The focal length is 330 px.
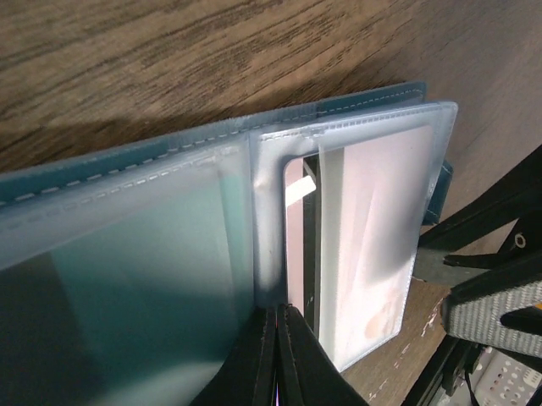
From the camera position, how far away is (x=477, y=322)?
0.101m

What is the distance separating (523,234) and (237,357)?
11.6 centimetres

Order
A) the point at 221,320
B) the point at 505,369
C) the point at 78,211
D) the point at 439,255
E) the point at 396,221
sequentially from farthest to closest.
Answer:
the point at 505,369
the point at 439,255
the point at 396,221
the point at 221,320
the point at 78,211

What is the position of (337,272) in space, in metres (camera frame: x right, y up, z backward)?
(0.019, -0.020, -0.098)

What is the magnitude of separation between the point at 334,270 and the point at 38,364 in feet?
0.232

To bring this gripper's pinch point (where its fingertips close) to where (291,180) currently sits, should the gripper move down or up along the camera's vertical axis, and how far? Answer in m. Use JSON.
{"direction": "up", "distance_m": 0.040}

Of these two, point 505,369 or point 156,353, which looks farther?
point 505,369

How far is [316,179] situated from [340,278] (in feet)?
0.120

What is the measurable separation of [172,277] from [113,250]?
0.044 feet

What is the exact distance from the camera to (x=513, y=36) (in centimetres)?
17.4

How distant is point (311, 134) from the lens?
7.4 cm

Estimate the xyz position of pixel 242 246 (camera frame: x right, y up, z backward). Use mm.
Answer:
(-7, -9, -75)

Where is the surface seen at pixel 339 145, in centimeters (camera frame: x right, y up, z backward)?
(1.6, 1.4, -8.0)

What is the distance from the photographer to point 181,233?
0.064 metres

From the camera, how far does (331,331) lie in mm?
108

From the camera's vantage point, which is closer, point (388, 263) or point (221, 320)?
point (221, 320)

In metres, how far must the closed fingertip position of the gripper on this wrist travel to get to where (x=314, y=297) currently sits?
0.014

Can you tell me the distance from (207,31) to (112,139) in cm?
2.7

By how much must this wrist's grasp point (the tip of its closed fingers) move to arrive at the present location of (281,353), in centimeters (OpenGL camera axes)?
(0.1, 0.4, 2.7)

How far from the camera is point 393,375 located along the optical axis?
0.738 ft

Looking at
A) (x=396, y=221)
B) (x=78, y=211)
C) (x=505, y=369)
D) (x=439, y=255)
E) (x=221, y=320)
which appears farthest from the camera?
(x=505, y=369)

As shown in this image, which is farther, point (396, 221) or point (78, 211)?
point (396, 221)

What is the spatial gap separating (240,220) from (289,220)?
1.3 cm

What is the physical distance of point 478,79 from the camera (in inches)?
6.30

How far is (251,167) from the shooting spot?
0.071m

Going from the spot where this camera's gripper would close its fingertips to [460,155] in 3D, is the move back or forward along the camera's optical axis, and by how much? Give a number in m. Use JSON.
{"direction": "forward", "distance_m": 0.081}

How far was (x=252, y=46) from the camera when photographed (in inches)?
2.75
